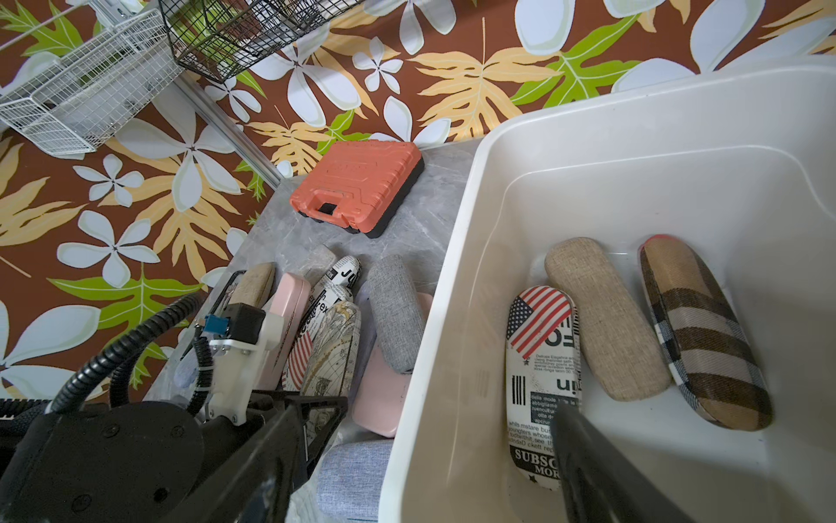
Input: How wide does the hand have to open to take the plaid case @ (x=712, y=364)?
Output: 6 centimetres
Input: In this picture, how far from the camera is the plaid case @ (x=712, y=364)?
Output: 21 centimetres
